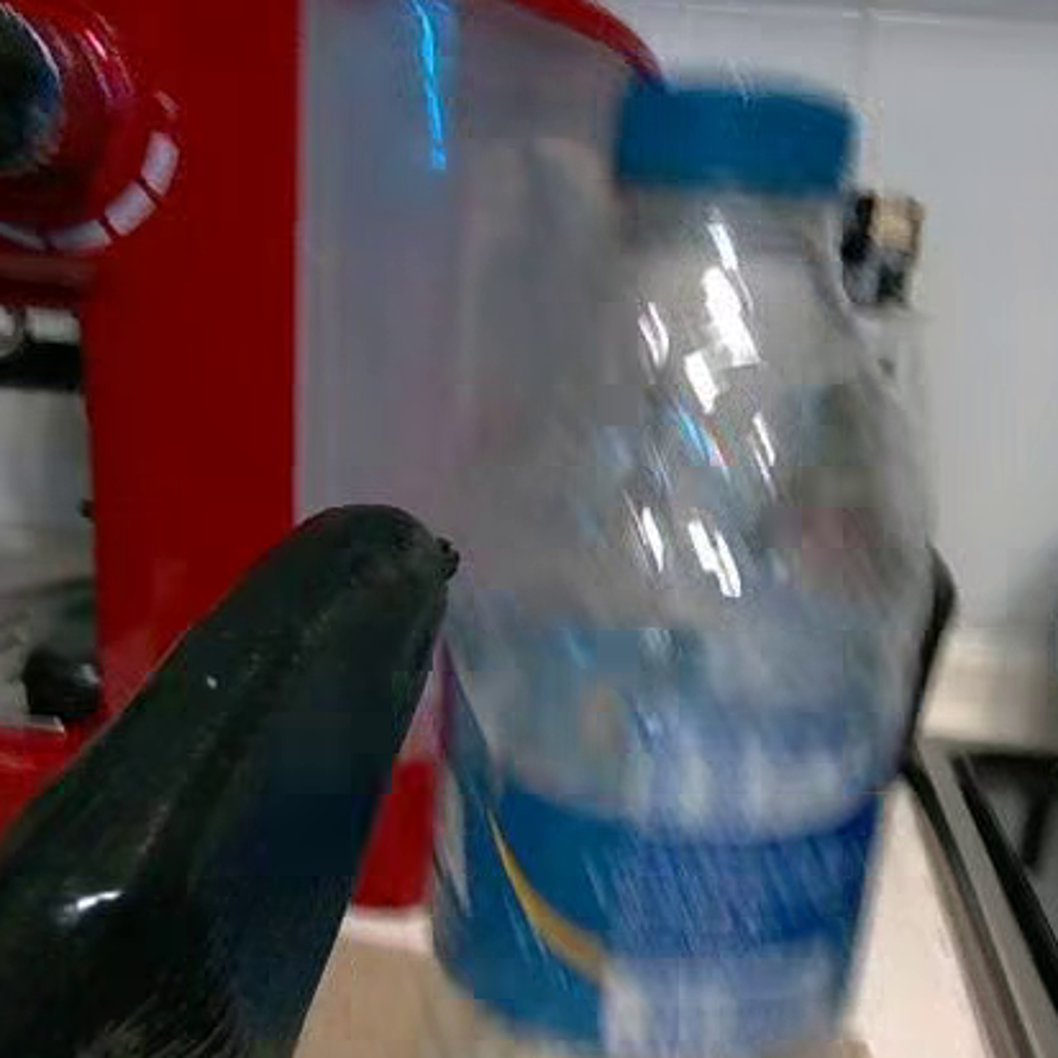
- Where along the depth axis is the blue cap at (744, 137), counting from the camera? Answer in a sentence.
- The camera is separated from the blue cap at (744, 137) by 11.0 centimeters.
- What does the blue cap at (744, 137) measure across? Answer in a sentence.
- The width of the blue cap at (744, 137) is 1.0 centimeters.
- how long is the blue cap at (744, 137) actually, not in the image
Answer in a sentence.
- Lengthwise, the blue cap at (744, 137) comes in at around 2.6 centimeters.
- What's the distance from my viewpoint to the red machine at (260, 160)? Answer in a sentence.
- The camera is separated from the red machine at (260, 160) by 25.6 centimeters.
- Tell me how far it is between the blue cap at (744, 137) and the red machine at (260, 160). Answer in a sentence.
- Going straight from the blue cap at (744, 137) to the red machine at (260, 160) covers 18.9 centimeters.
